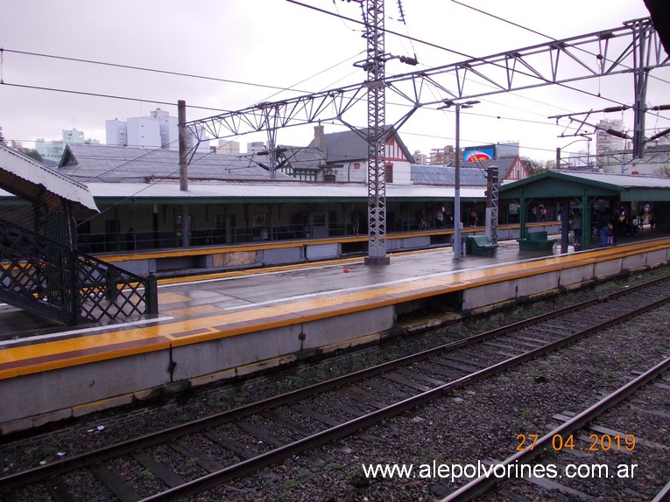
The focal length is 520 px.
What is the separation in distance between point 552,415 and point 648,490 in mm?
1782

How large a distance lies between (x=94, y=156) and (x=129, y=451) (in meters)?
35.9

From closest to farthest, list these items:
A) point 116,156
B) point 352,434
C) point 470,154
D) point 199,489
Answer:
point 199,489, point 352,434, point 116,156, point 470,154

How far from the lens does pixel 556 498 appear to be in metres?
4.88

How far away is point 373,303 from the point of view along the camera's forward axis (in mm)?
9969

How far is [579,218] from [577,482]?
19.4 meters

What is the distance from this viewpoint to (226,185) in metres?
27.3

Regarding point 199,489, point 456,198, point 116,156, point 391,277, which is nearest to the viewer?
point 199,489

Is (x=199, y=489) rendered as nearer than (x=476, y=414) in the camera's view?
Yes

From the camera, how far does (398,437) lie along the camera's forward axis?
6208 millimetres

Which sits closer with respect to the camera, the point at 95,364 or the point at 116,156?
the point at 95,364

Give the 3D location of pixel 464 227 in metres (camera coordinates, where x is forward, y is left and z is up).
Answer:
(33.73, -8.47, 1.52)

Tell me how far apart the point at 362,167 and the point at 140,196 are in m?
32.7

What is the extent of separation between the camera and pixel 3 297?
25.9 ft

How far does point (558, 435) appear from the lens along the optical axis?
19.6ft

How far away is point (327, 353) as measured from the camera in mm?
9297

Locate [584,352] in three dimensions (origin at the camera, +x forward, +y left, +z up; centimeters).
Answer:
(961, -465, -190)

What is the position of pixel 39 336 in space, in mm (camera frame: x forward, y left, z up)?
(7785, 4458, -1289)

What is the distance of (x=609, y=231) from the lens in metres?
21.3

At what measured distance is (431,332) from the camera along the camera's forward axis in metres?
11.3

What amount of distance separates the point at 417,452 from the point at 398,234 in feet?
73.5

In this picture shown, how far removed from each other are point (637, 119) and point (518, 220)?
24.9 meters

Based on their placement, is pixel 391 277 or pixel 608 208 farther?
pixel 608 208
